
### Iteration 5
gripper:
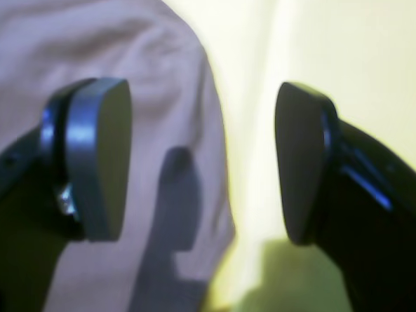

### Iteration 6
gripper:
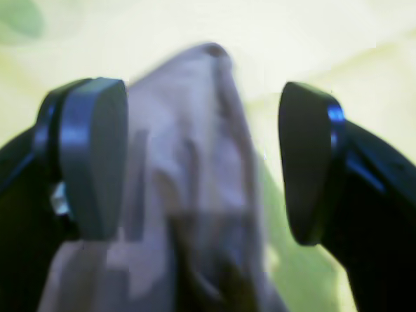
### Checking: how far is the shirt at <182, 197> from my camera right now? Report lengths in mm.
about 200 mm

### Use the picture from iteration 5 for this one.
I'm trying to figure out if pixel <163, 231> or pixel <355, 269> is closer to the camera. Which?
pixel <355, 269>

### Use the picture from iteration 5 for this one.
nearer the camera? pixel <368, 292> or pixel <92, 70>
pixel <368, 292>

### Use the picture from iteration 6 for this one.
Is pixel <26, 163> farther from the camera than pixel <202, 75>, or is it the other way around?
pixel <202, 75>

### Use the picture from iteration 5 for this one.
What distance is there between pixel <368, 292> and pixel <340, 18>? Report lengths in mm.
about 185 mm

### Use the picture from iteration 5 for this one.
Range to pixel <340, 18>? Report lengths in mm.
about 222 mm

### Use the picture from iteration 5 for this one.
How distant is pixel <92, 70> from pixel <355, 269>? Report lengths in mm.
about 170 mm

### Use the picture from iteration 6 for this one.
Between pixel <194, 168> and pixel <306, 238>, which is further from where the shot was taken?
pixel <194, 168>

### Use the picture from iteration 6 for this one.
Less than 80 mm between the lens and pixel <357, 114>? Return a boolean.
false

